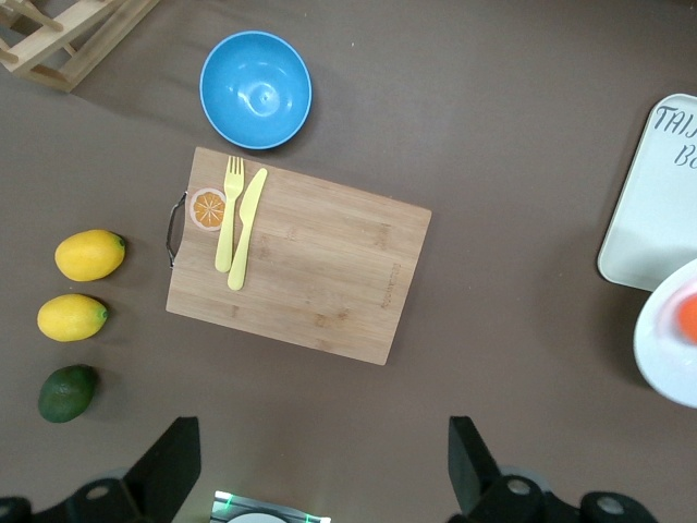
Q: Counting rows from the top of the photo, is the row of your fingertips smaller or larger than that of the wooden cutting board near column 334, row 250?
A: The row number is larger for the fingertips.
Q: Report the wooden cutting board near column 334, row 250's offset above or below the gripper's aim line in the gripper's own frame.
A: The up/down offset of the wooden cutting board near column 334, row 250 from the tool axis, in the gripper's own frame, is 1.9 inches up.
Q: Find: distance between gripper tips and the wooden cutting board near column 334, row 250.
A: From the end effector fingertips to the wooden cutting board it is 17.0 inches.
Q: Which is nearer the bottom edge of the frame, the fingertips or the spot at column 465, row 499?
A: The spot at column 465, row 499 is nearer the bottom of the frame than the fingertips.
